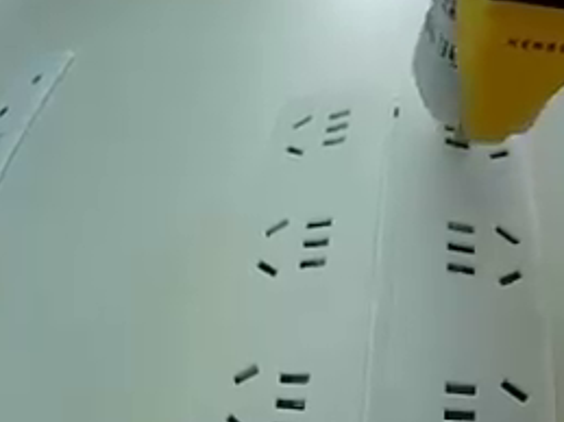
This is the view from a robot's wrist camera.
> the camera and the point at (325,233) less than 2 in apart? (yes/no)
No.
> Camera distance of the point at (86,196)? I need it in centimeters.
20.6 cm.
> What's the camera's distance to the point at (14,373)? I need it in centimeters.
15.9 cm.
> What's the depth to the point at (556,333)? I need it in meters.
0.122 m.
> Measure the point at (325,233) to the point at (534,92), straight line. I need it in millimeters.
66 mm.
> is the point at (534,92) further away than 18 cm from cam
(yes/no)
No.
